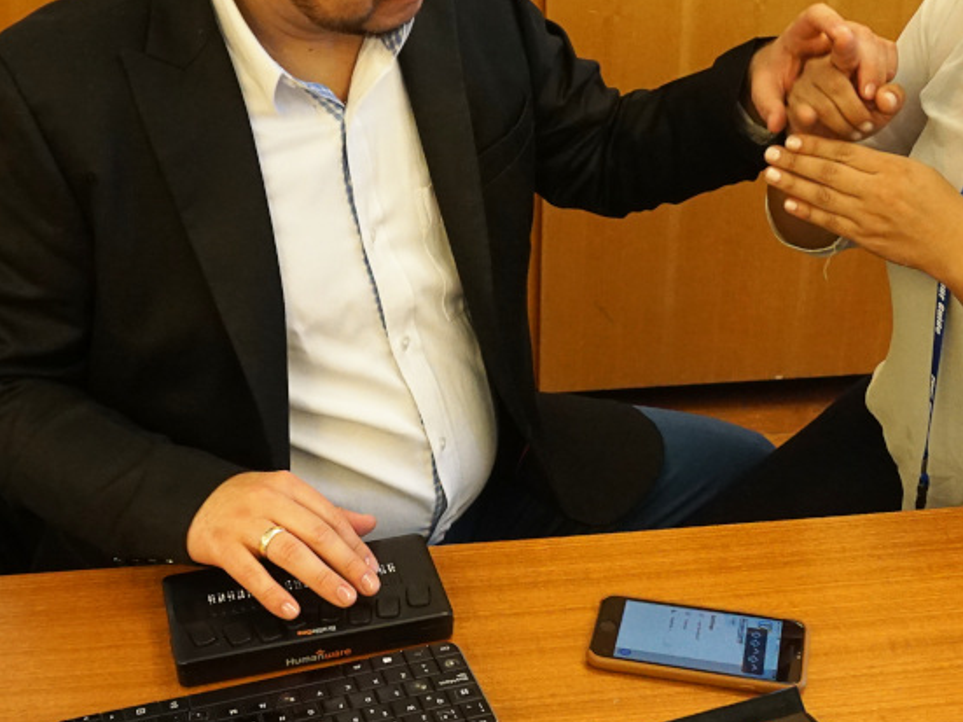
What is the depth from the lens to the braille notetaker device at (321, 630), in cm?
104.9
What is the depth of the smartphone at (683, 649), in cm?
106.9
